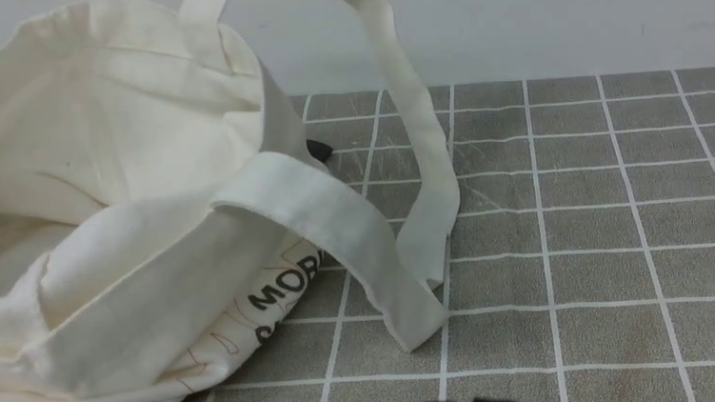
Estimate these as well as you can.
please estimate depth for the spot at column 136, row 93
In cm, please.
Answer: 48.2
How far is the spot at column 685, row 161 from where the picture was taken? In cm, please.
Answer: 46.8
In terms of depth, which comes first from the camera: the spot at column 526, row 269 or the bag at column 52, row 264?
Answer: bag at column 52, row 264
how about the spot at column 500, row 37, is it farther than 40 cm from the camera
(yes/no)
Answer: yes
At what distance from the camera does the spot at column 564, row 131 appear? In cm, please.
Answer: 51.9
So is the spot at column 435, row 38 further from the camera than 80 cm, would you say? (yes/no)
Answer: no
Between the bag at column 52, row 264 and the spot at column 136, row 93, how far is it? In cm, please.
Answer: 16.6
